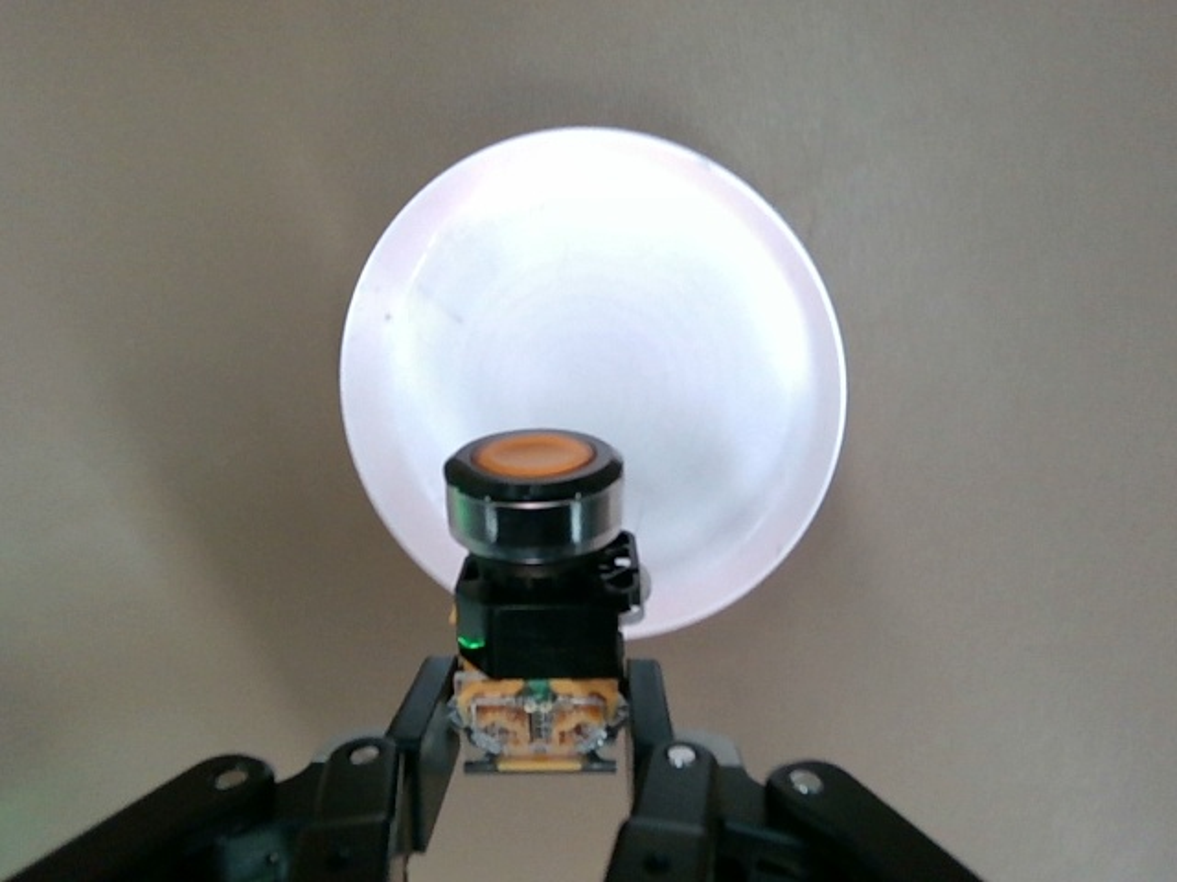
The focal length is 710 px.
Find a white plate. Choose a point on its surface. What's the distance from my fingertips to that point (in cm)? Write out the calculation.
Where the fingertips would meet: pixel (546, 702), depth ~ 16.4 cm
White plate: pixel (585, 280), depth ~ 26.2 cm
Ahead = object depth - fingertip depth = 26.2 - 16.4 = 9.8 cm
Right of the fingertips ~ 0.8 cm
Down from the fingertips ~ -12.0 cm
Straight-line distance = sqrt(ahead**2 + right**2 + down**2) = sqrt(9.8**2 + 0.8**2 + (-12.0)**2) = 15.5 cm
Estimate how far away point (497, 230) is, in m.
0.263
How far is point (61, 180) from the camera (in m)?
0.297
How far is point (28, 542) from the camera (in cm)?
34.5
